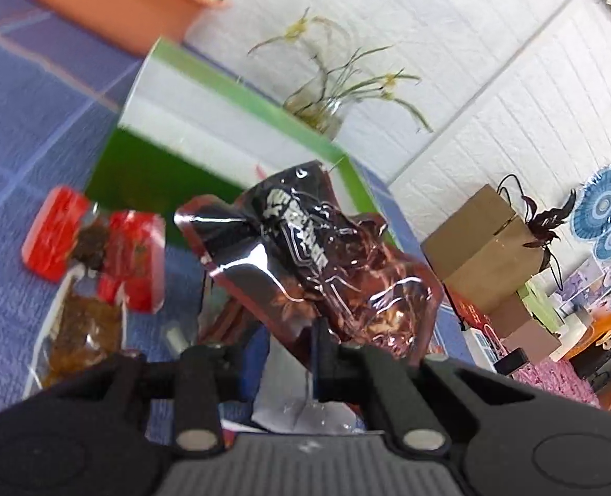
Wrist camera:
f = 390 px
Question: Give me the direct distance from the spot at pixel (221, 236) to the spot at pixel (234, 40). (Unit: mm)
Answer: 637mm

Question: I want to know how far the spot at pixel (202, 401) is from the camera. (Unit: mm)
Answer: 72mm

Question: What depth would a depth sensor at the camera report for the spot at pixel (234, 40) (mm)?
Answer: 650mm

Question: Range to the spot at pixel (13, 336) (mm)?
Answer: 144mm

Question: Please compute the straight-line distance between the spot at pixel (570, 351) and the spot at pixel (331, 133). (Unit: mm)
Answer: 1593mm

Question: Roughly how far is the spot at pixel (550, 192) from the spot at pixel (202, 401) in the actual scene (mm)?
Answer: 1169mm

